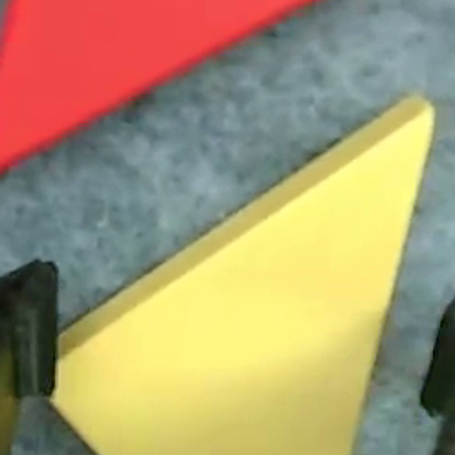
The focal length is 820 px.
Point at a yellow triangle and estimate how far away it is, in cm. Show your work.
Position in the image: (217, 382)
Edge pixels: (130, 288), (375, 350)
Size in pixels = √((375 - 130)² + (350 - 288)²) = 253 px
Physical size ≈ 3.6 cm
Depth = focal length · physical size / size in pixels = 820 · 3.6 / 253 = 11.7 cm
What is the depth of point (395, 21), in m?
0.116
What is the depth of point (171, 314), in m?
0.118
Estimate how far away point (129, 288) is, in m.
0.124
